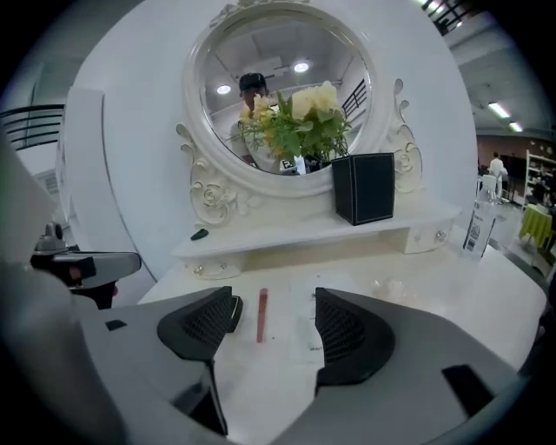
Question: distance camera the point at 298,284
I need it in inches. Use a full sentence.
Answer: From where the picture was taken, the point at 298,284 is about 9.3 in away.

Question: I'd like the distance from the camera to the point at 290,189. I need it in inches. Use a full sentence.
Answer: The camera sees the point at 290,189 at a depth of 11.8 in.

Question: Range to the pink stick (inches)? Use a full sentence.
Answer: From the look of it, the pink stick is 7.6 in from the camera.

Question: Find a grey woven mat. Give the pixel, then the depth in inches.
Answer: This photo doesn't show any grey woven mat.

